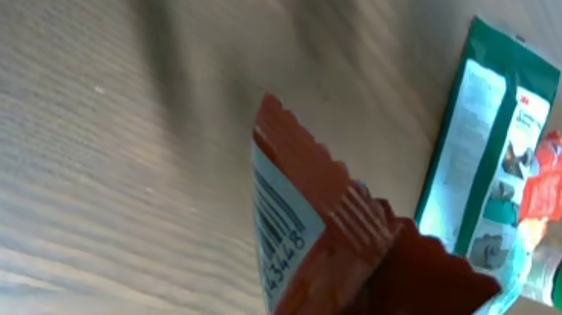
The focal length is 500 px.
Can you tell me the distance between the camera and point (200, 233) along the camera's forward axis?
29.4 centimetres

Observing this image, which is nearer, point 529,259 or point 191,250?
point 191,250

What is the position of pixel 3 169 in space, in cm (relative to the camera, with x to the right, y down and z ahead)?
(-12.0, 0.5, 21.8)

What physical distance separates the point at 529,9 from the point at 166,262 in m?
0.468

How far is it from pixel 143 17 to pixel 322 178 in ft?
0.653

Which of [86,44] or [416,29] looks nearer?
[86,44]

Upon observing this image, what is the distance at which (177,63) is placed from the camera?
264 millimetres

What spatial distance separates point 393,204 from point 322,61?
6.04 inches

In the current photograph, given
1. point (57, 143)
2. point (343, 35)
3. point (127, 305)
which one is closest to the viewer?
point (57, 143)

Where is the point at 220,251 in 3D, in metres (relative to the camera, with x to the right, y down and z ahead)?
(-0.037, 0.059, 0.306)

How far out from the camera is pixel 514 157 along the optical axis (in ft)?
1.573

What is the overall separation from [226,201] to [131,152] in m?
0.069

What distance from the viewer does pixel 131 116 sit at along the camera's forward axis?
25.3cm

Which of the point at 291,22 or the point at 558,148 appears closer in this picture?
the point at 291,22

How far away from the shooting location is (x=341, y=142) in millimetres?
363

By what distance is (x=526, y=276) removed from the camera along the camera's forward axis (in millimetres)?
547

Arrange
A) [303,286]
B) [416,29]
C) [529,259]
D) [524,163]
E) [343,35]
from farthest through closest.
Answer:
[529,259], [524,163], [416,29], [343,35], [303,286]

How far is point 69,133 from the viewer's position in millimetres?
234

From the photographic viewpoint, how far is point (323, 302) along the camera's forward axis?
0.070 meters

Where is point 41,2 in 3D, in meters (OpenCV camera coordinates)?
(-0.103, -0.067, 0.217)

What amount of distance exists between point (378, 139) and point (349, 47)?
80 mm

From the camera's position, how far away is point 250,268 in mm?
325

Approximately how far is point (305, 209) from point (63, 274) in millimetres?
206
